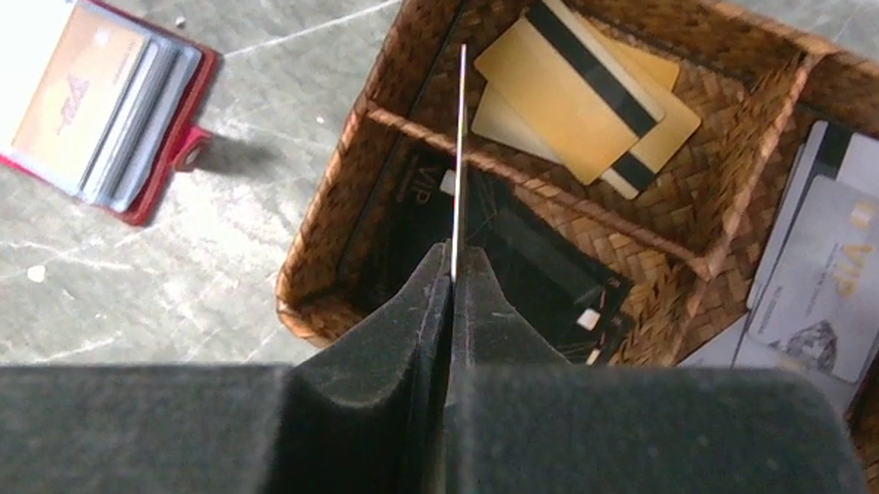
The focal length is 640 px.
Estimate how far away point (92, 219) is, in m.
0.348
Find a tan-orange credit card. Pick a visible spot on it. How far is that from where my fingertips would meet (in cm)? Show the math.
Where the fingertips would meet: pixel (457, 262), depth: about 14.9 cm
Tan-orange credit card: pixel (85, 79), depth: about 33.3 cm
Ahead = object depth - fingertip depth = 33.3 - 14.9 = 18.4 cm
Right of the fingertips: about -20.5 cm
Down from the fingertips: about -7.3 cm
Distance = sqrt(ahead^2 + right^2 + down^2) = sqrt(18.4^2 + (-20.5)^2 + (-7.3)^2) = 28.5 cm
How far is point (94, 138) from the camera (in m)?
0.328
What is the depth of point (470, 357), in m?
0.083
